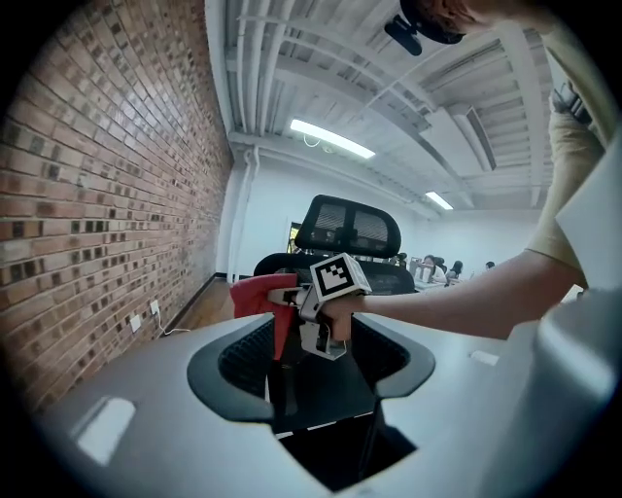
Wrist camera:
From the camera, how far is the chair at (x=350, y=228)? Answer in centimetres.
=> 46 centimetres
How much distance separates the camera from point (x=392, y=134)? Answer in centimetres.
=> 184 centimetres
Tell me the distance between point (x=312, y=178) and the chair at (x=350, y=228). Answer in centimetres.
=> 283 centimetres
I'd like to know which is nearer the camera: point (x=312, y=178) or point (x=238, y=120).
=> point (x=238, y=120)
